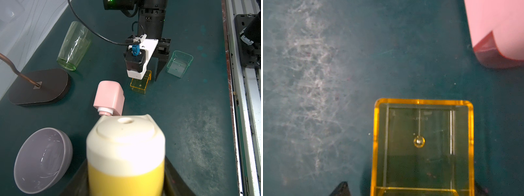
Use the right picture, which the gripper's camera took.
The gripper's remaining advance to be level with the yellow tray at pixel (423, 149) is 1.9cm.
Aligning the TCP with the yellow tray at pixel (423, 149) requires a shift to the right.
